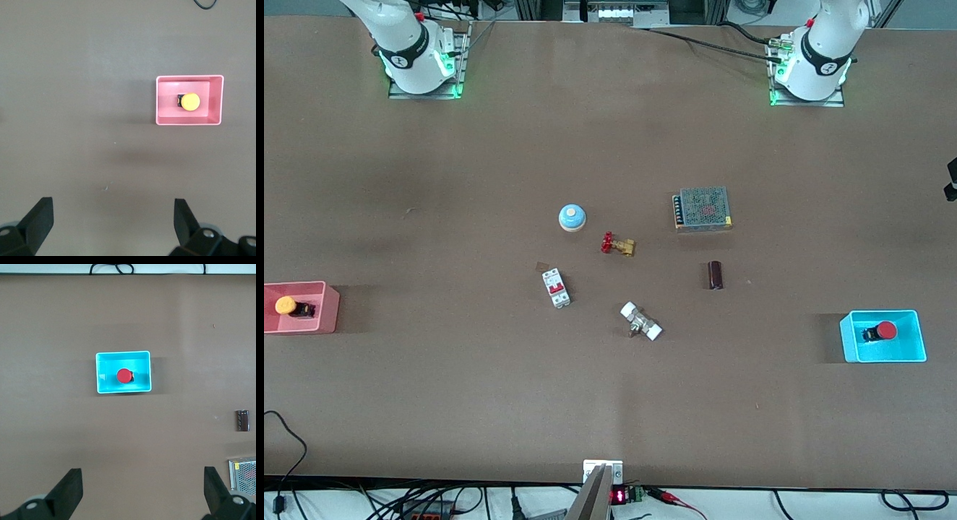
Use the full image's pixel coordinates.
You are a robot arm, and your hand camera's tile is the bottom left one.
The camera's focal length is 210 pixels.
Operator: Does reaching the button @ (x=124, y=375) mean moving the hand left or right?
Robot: left
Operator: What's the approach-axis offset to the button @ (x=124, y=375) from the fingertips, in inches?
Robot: 15.2 inches
